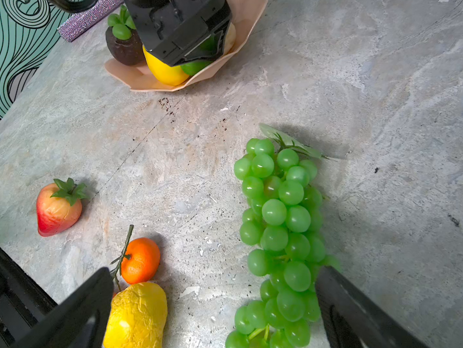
> In the camera's image, would moving the grapes located at <281, 225> straight to the right head it toward the pear located at <136, 319>?
no
> Suppose a light puff of air blows the pear located at <136, 319> slightly toward the camera's left. Do the pear located at <136, 319> and the grapes located at <281, 225> end up closer together or further apart?
further apart
